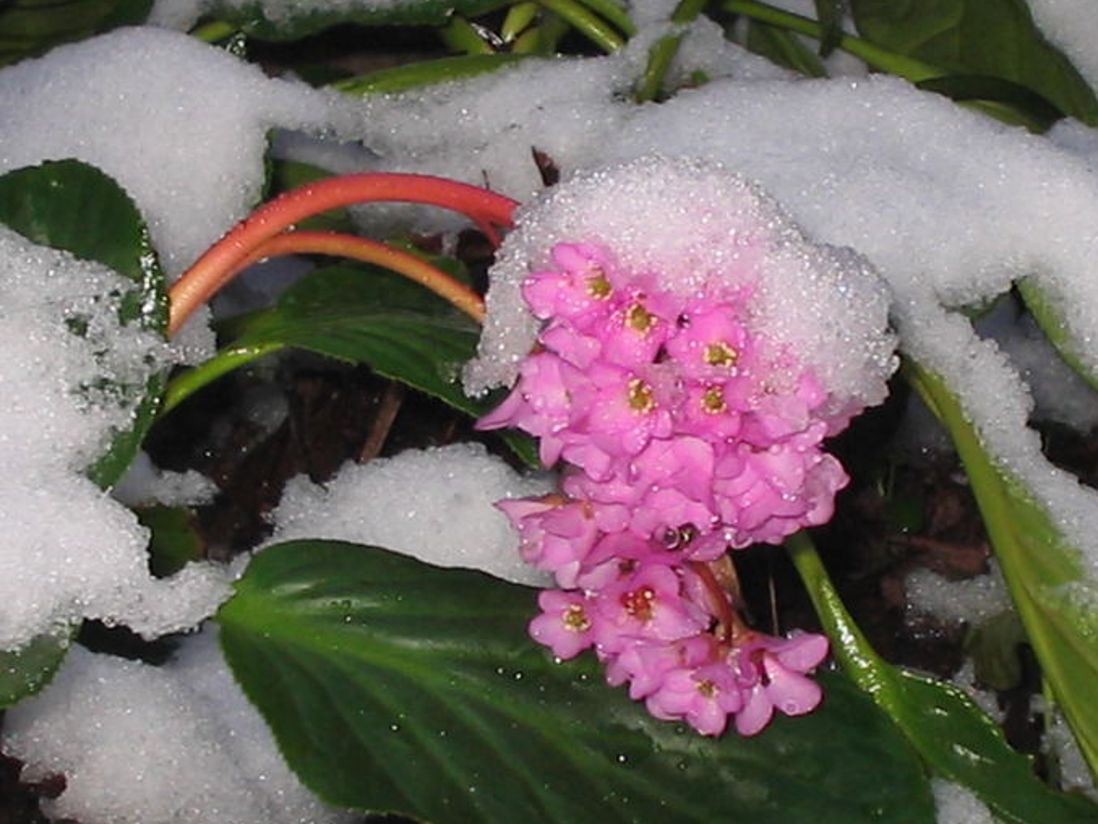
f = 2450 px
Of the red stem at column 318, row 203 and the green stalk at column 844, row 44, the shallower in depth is the red stem.
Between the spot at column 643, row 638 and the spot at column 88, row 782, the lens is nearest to the spot at column 643, row 638.
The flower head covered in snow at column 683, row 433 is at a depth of 41.8 cm.
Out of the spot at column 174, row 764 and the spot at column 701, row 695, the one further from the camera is the spot at column 174, row 764.
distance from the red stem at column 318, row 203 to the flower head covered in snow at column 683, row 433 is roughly 9.3 cm
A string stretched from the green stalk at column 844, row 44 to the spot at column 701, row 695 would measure 21.6 cm.
